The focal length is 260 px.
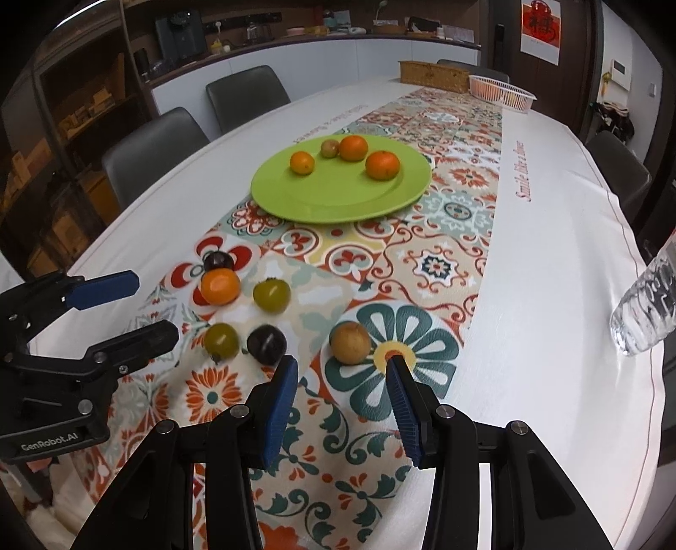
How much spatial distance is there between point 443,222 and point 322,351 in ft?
0.580

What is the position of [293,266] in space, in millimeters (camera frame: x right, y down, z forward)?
(-43, -22, 228)

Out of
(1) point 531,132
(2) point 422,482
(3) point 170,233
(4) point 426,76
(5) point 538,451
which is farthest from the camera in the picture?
(4) point 426,76

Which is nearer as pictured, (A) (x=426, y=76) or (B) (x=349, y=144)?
(B) (x=349, y=144)

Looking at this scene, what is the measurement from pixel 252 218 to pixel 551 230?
360mm

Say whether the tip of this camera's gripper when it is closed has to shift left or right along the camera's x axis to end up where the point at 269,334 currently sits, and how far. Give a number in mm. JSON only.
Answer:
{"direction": "left", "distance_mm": 49}

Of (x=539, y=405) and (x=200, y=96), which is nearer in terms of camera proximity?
(x=539, y=405)

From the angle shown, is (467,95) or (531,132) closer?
(531,132)

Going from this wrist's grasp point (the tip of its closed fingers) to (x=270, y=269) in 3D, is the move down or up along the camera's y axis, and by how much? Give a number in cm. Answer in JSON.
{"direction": "up", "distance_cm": 5.6}

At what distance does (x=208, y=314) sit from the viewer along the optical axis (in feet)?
0.678

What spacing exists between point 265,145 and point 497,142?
443 millimetres

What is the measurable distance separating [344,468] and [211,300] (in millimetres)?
162

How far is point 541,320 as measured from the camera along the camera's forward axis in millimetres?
174

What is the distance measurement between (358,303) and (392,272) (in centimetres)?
4.1

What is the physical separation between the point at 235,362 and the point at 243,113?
110.3 cm

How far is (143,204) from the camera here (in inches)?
14.27

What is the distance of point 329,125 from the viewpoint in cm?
44.3

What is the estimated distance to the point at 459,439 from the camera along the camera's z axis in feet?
0.211

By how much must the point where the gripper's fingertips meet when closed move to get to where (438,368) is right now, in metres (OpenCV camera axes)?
(0.065, 0.016, 0.035)

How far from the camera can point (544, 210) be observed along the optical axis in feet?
0.841

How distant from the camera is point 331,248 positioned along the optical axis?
23.6 cm

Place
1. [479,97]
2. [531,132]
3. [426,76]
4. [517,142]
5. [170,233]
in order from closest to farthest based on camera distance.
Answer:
[170,233] → [517,142] → [531,132] → [479,97] → [426,76]

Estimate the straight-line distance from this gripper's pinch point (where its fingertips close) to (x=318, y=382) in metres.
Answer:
0.049

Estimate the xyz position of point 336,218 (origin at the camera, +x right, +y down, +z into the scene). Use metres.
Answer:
(-0.005, -0.066, 0.231)

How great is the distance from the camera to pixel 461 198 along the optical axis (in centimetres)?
27.0

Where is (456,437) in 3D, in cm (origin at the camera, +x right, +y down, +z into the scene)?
(3.5, 4.5, 6.5)

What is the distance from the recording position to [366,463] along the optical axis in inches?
5.25
